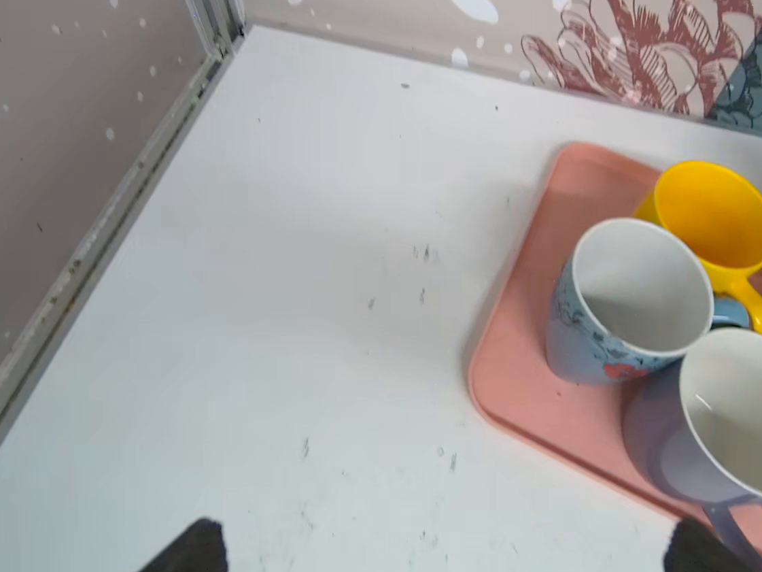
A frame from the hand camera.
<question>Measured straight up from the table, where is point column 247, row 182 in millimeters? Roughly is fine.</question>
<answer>It's 0 mm up.</answer>
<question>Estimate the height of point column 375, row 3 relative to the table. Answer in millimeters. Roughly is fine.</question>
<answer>It's 24 mm up.</answer>
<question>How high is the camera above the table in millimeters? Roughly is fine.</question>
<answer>The camera is at 325 mm.</answer>
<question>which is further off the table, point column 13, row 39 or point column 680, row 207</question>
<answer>Point column 13, row 39 is higher.</answer>
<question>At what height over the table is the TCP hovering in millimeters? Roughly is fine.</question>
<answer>The tips are 218 mm up.</answer>
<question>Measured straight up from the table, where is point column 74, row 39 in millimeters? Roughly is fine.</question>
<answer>Its height is 67 mm.</answer>
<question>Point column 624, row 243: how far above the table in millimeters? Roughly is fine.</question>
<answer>It's 97 mm up.</answer>
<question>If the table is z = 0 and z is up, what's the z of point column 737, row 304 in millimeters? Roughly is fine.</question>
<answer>It's 94 mm up.</answer>
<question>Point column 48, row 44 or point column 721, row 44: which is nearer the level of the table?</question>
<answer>It's point column 721, row 44.</answer>
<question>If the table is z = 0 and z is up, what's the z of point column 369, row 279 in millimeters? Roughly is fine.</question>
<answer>It's 0 mm up.</answer>
